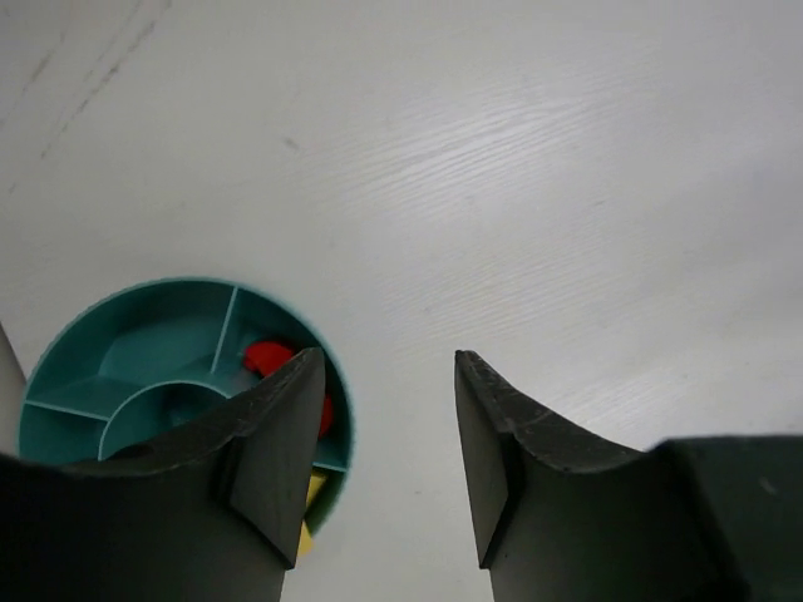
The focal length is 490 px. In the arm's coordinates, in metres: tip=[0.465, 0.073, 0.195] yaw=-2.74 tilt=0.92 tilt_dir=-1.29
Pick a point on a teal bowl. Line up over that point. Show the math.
Teal bowl: pixel (152, 356)
Going straight down, the gripper lands at: (353, 337)
Gap right in the picture ~ -0.119 m
Gap up in the picture ~ -0.009 m
Picture right, in the arm's axes = (cos(yaw), sin(yaw)) = (cos(-2.74), sin(-2.74)) = (-0.920, -0.391)
Picture up, in the arm's axes = (-sin(yaw), cos(yaw)) = (0.391, -0.920)
Move = gap right * picture right + gap up * picture up = -0.119 * (-0.920, -0.391) + (-0.009) * (0.391, -0.920) = (0.106, 0.055) m
New position = tip + move = (0.465, 0.073) + (0.106, 0.055) = (0.571, 0.128) m
Distance to move = sqrt(0.106**2 + 0.055**2) = 0.119 m
Lined up before the move (within 0.02 m)? 0.119 >= 0.02, so no
